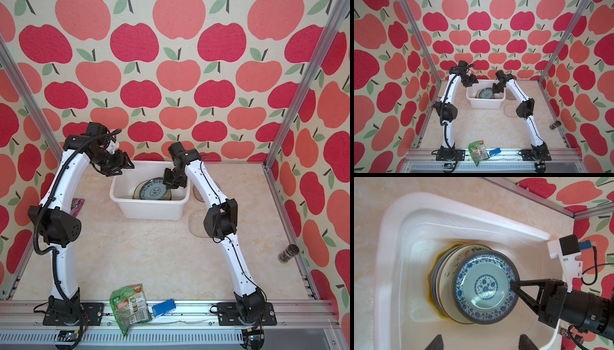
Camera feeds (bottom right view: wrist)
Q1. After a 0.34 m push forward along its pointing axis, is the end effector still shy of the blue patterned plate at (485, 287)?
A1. nope

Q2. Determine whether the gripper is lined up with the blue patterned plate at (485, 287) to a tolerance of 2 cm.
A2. nope

